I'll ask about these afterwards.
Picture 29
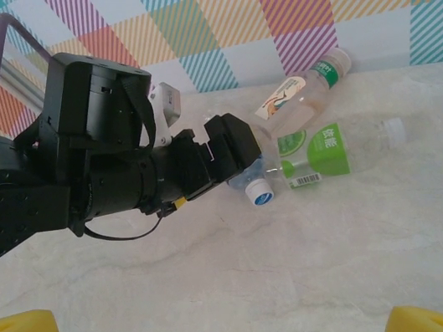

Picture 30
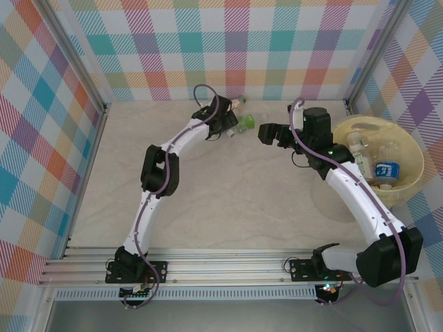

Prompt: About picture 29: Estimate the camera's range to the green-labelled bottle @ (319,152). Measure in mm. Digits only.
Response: 371

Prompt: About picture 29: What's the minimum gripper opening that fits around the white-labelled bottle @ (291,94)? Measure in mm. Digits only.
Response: 67

